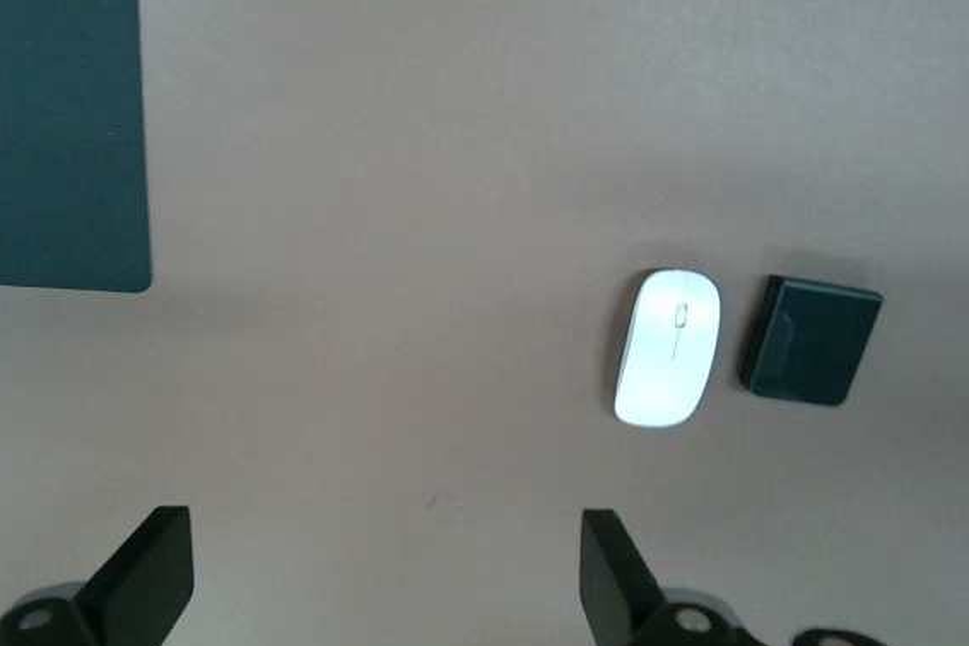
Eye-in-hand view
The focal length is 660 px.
For the mouse @ (667, 363), what's the left/right correction for the gripper, in centimeters? Return JSON. Count left as positive.
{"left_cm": -16.7}

Tell me how much farther the gripper must advance to line up with the mouse @ (667, 363). (Unit: centimeters) Return JSON.
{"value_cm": 27.0}

